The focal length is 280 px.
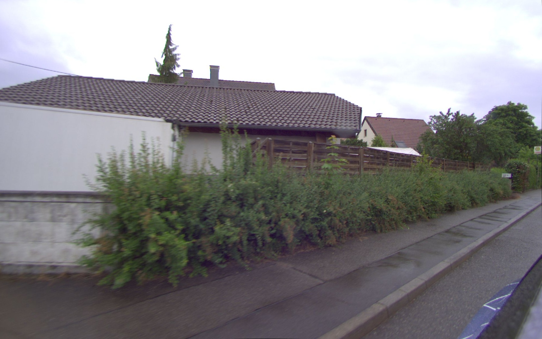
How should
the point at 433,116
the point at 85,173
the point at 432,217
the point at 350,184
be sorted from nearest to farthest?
the point at 85,173 → the point at 350,184 → the point at 432,217 → the point at 433,116

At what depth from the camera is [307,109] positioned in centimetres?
923

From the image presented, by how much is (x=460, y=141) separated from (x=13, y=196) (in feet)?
64.5

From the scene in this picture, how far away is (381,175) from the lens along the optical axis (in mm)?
7745

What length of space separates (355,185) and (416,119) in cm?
3901

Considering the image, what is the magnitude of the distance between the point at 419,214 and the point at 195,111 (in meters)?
6.74

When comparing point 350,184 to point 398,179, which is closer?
point 350,184

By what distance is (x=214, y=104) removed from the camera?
8.70m

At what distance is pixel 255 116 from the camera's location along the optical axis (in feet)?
25.5

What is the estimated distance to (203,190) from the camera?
4205 mm

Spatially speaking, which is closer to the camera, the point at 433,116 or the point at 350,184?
the point at 350,184

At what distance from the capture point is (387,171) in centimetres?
820

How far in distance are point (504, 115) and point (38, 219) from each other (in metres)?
54.3

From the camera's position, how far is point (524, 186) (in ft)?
65.6

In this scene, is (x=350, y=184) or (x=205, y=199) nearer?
(x=205, y=199)

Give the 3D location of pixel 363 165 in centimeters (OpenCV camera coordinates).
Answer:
(255, -1, 740)

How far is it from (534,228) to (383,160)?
395cm

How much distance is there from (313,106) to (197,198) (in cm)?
658

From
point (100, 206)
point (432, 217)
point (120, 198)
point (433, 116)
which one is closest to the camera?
point (120, 198)

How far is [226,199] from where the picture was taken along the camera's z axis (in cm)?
404

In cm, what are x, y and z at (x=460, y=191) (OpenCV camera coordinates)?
(649, 82, 941)

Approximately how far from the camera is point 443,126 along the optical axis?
16.3m

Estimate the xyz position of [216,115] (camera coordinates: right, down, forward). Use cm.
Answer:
(-138, -130, 756)
